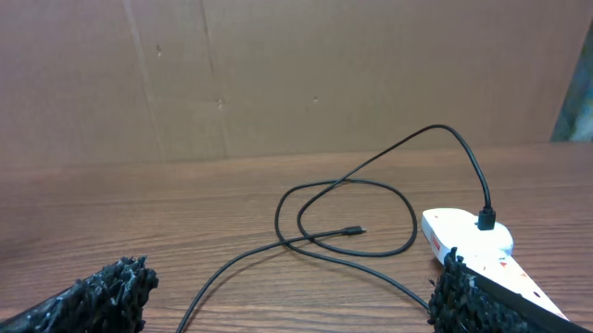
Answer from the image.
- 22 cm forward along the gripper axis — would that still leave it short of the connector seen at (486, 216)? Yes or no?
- No
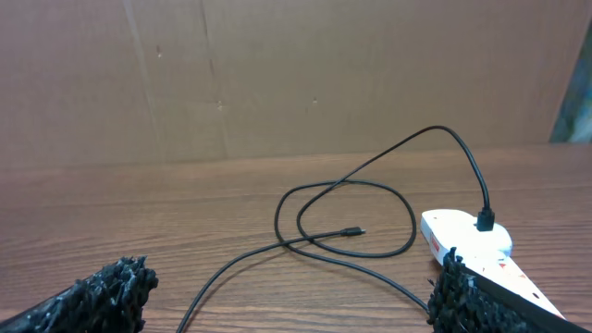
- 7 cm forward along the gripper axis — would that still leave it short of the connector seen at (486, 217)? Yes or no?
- Yes
